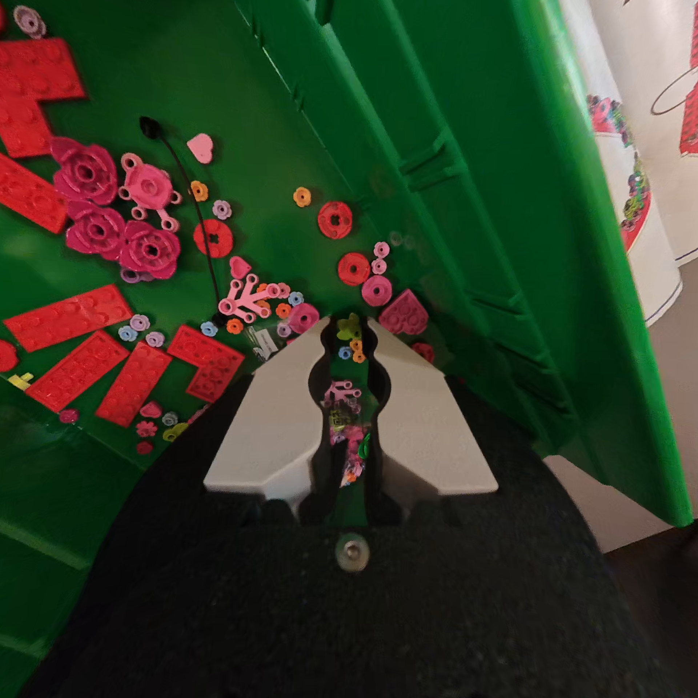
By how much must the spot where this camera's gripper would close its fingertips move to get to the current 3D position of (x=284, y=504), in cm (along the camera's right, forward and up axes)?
(-1.3, -9.3, -4.7)

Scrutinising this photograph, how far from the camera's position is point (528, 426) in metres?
0.145

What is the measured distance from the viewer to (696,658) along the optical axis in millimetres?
280

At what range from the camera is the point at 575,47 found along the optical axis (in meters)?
0.117

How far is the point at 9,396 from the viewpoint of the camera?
0.443 ft

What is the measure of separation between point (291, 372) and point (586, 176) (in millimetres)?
84

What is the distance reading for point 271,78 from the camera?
0.378 ft

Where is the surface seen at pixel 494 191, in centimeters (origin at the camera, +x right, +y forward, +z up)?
(3.3, 6.7, 3.6)

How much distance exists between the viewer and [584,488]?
0.244m

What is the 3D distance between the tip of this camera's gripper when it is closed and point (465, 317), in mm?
57

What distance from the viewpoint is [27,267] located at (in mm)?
123

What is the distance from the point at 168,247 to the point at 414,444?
0.126m

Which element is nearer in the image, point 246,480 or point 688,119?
point 246,480

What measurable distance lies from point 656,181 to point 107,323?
28.5cm

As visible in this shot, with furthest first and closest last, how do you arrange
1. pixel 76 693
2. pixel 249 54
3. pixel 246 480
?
pixel 249 54
pixel 246 480
pixel 76 693

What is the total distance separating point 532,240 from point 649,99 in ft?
0.508

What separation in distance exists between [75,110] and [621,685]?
0.203 meters

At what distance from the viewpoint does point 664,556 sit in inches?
13.36

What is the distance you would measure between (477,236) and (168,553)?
0.101 meters

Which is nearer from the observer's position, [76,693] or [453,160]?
[76,693]

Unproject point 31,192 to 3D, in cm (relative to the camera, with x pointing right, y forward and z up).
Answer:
(-12.3, 11.3, 6.1)

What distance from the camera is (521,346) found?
0.334ft

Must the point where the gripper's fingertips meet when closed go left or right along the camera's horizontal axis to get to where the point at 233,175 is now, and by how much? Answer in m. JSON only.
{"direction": "left", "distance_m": 0.049}

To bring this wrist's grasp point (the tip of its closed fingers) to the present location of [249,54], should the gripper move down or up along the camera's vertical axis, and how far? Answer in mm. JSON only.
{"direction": "up", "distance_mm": 97}

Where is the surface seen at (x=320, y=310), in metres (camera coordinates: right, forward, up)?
(-0.015, 0.151, 0.020)

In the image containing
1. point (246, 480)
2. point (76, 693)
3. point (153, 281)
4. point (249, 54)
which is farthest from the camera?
point (153, 281)

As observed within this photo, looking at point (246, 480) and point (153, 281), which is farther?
point (153, 281)
